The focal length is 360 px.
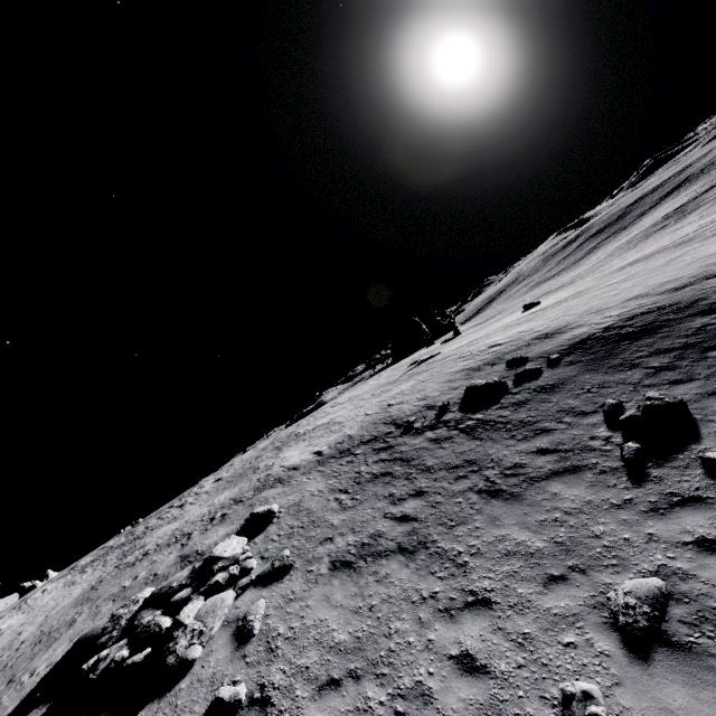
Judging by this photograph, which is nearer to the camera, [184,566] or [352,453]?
[184,566]

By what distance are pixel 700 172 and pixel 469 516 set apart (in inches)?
3168

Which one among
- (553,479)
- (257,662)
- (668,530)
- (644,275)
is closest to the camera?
(668,530)

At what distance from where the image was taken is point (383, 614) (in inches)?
275

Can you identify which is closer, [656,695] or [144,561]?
[656,695]

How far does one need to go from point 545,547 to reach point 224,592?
8032mm

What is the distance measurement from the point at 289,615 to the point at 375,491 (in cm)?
450

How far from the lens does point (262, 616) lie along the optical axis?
326 inches

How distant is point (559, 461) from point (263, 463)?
19.5m

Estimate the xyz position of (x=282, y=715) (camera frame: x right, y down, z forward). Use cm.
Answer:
(-124, 588, 589)

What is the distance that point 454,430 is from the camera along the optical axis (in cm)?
1340

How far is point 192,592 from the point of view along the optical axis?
9844 mm

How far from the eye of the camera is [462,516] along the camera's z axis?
8.70 m

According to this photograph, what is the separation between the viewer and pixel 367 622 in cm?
698

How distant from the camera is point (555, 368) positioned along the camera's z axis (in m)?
14.3

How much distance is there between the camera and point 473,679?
5.23 meters

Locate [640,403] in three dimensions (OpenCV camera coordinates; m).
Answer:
(7.66, 1.23, 9.71)

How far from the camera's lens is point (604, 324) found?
15.9m

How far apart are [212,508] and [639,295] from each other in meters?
24.3

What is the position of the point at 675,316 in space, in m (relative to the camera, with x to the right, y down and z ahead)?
(11.88, -1.57, 13.41)

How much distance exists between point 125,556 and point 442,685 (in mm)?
20258

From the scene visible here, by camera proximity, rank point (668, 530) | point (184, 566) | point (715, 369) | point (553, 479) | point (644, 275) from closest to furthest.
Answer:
1. point (668, 530)
2. point (553, 479)
3. point (715, 369)
4. point (184, 566)
5. point (644, 275)

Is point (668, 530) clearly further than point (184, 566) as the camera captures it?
No
